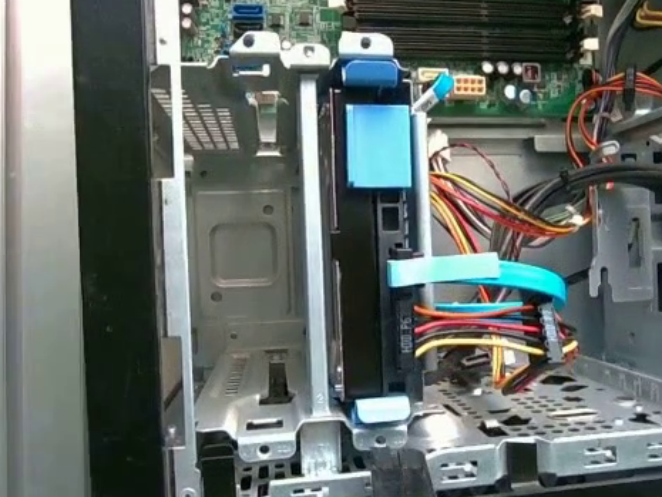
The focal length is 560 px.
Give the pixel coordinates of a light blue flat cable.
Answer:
[477,276]

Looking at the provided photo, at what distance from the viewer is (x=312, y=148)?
18.0cm

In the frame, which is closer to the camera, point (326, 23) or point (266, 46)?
point (266, 46)

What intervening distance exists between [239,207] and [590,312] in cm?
22.8

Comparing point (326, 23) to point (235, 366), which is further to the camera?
point (326, 23)

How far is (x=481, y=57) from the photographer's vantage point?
32.3 cm

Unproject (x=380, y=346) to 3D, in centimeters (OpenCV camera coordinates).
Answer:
(1.6, 3.2, 18.2)

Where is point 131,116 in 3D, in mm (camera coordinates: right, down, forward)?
(-53, -36, 154)

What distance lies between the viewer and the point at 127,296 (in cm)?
15.4

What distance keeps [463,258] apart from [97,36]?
12.1 cm

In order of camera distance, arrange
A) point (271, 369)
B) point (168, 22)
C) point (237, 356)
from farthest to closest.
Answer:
point (237, 356) → point (271, 369) → point (168, 22)

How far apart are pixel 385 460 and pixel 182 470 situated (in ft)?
0.188

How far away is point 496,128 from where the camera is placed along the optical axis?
0.342 meters

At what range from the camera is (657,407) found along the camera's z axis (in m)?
0.237

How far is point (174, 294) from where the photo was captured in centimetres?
16.2

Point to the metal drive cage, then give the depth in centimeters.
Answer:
[249, 248], 32.9 centimeters

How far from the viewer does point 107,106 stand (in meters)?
0.154

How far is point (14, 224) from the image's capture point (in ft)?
1.046

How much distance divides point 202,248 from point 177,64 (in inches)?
6.84
